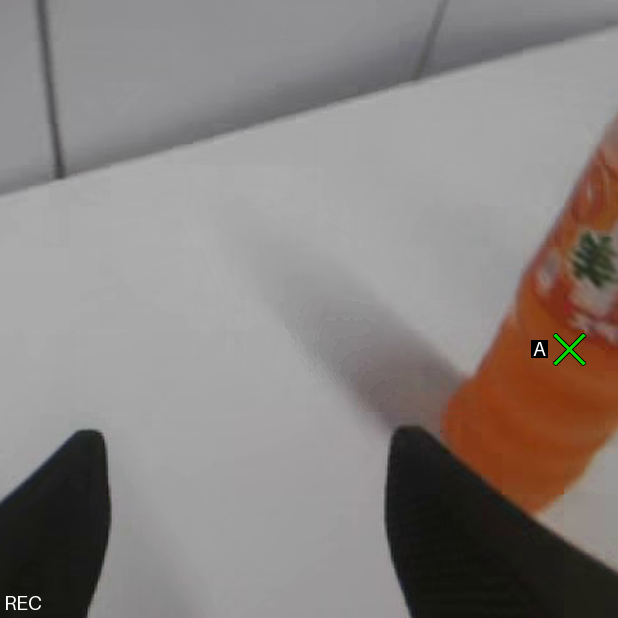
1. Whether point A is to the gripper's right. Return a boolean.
true
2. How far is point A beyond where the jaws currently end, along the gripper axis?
4.0 inches
